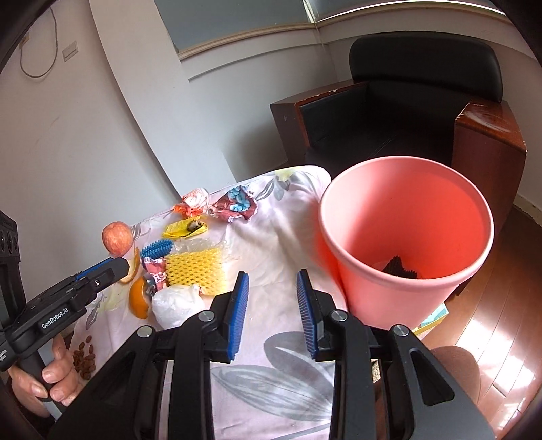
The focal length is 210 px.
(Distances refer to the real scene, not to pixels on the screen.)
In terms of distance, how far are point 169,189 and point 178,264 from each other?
870 millimetres

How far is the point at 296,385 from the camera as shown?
0.14 meters

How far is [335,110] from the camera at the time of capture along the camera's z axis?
2.484ft

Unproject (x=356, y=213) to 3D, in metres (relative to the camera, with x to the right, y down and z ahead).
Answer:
(0.136, -0.015, 0.317)

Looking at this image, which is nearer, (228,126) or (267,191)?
(267,191)

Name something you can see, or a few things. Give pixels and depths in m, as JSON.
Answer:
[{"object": "black armchair", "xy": [407, 95], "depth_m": 0.635}, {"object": "pink bin", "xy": [407, 237], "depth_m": 0.334}, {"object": "dark scrap", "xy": [398, 267], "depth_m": 0.346}]

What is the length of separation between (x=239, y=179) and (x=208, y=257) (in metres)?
1.11

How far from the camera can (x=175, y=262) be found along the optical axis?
0.25m

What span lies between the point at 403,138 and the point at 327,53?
102.4cm

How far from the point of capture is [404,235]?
1.102 ft

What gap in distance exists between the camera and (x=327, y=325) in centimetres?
7.6

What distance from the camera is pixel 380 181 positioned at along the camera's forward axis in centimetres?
29.6

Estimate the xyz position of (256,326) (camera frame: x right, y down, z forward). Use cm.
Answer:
(-1.6, 10.8, 20.0)

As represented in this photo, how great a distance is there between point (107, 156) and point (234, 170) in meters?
0.76

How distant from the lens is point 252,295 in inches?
9.09

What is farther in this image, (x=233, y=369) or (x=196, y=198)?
(x=196, y=198)

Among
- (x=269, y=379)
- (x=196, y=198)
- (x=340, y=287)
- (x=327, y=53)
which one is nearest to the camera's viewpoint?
(x=269, y=379)

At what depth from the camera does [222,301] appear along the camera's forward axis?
3.69 inches
